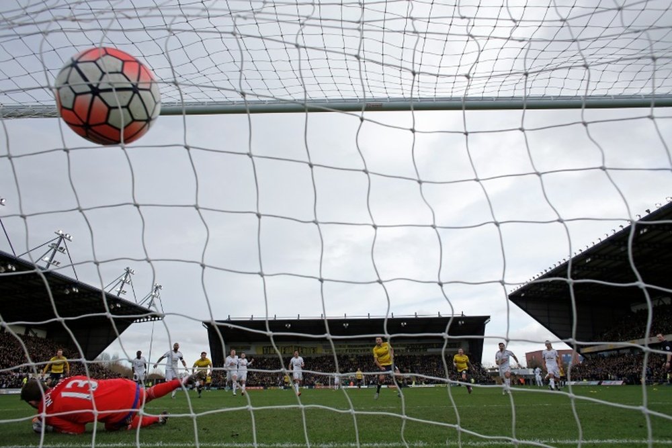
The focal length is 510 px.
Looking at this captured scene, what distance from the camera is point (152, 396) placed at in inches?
205

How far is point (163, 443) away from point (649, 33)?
4939mm

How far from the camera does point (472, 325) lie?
39375 mm

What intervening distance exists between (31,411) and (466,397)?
8.02 metres

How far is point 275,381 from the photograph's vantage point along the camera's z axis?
31641 millimetres

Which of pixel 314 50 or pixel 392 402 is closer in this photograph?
pixel 314 50

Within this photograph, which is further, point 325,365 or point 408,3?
point 325,365

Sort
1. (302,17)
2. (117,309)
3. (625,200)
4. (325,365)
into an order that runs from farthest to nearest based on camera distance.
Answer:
(325,365), (117,309), (302,17), (625,200)

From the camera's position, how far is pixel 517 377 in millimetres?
32375

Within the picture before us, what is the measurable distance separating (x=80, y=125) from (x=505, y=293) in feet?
9.55

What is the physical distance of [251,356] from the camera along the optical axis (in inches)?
1505

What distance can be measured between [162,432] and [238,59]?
3499mm

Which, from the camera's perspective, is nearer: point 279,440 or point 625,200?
point 625,200

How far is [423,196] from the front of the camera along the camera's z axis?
11.4ft

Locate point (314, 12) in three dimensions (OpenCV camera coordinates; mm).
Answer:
(-178, -1724, 4141)

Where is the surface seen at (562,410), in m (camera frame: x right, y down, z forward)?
(2.95, 2.43, 6.61)

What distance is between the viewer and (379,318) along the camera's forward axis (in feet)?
119

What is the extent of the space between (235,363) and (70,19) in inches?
430

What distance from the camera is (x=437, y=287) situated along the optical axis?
11.1 feet

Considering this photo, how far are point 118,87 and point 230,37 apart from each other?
1198 mm

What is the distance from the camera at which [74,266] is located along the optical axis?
10.2 ft

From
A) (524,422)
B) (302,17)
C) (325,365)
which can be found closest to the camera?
(302,17)

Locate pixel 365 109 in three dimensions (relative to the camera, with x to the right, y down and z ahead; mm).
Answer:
(239, -917, 4059)
